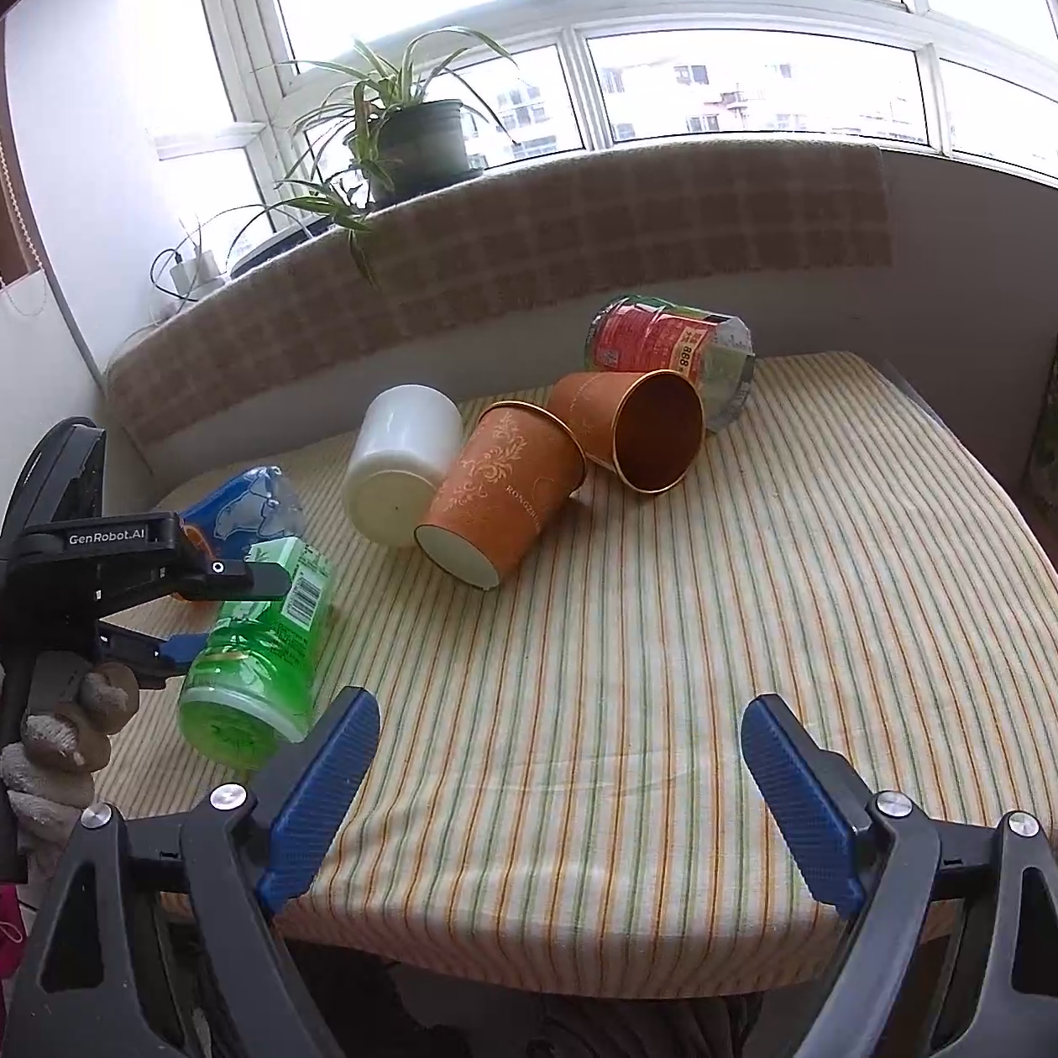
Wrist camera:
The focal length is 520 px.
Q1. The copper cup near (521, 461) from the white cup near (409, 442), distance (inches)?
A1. 3.0 in

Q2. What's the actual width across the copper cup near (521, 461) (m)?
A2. 0.057 m

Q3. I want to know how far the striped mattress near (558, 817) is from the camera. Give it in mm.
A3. 180 mm

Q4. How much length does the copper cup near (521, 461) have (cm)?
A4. 10.2 cm

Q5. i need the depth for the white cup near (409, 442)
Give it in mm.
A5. 290 mm

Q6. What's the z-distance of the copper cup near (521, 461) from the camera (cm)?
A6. 26.2 cm

